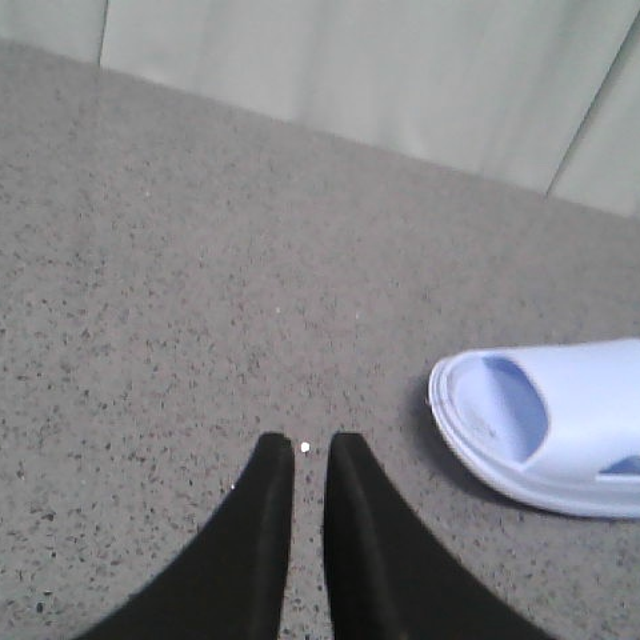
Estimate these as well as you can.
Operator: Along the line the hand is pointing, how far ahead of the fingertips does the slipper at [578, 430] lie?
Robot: 0.161 meters.
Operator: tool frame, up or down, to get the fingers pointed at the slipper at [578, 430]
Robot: Down.
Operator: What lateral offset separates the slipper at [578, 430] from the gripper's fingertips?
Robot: Right 0.123 meters.
